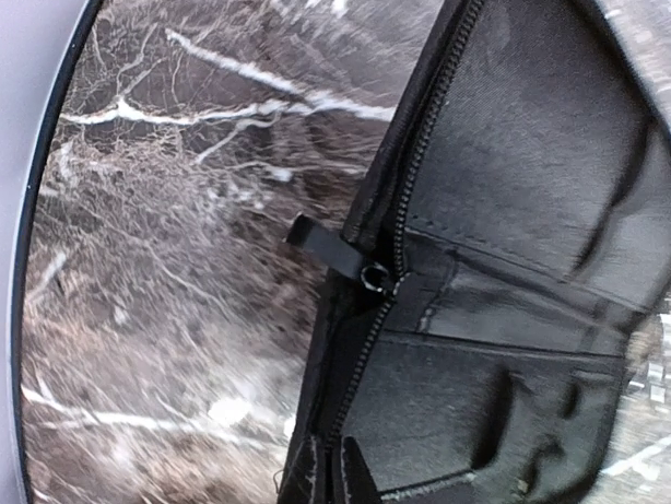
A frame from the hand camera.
[request] Tell me the distance from the viewpoint to the point at 56,201.
[reply] about 0.157m
[request] What's the z-distance of the point at 39,204 from the camera?
[reply] about 0.155m
[request] At what distance from the camera does the point at 34,433 appear?
[reply] about 0.161m
[request] Between the point at 27,256 and the point at 34,433, how far is it?
[reply] about 0.113m
[request] How far off is the point at 131,362 from whoever took this picture?
[reply] about 0.165m
[request] How far is the point at 27,256 from me, looking through this camera?
[reply] about 0.158m
[request] In this picture, how far from the camera is the point at 585,217?
[reply] about 0.172m
